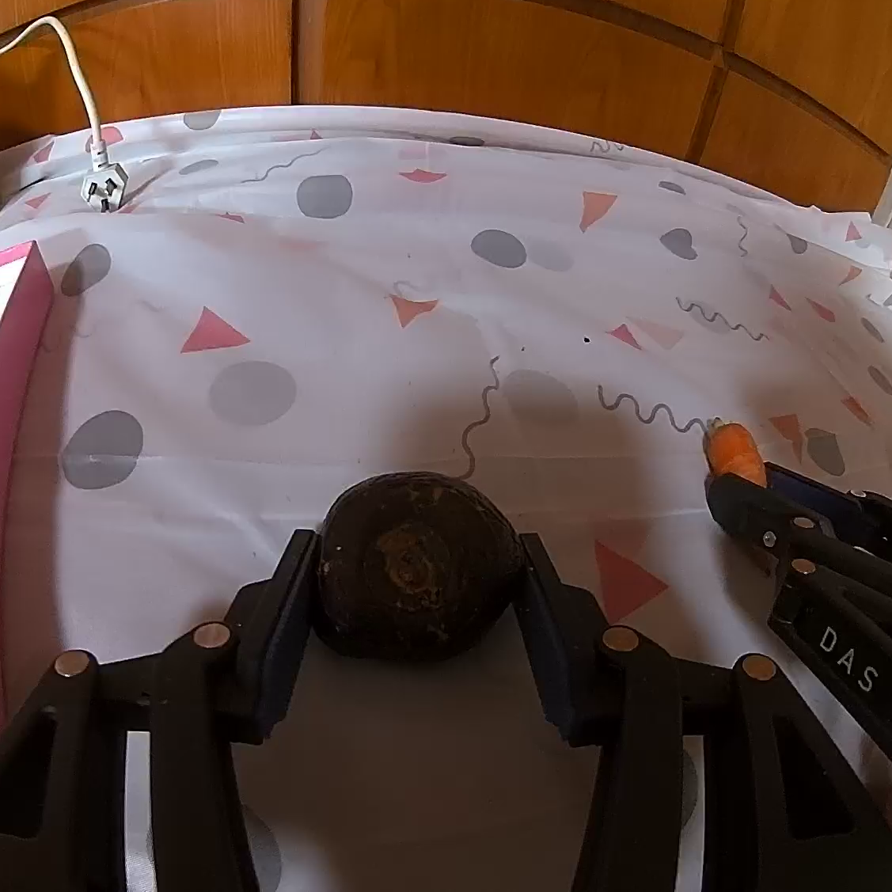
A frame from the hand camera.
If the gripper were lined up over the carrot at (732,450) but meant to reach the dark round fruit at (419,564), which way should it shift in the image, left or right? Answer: left
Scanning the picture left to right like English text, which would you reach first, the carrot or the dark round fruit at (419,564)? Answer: the dark round fruit
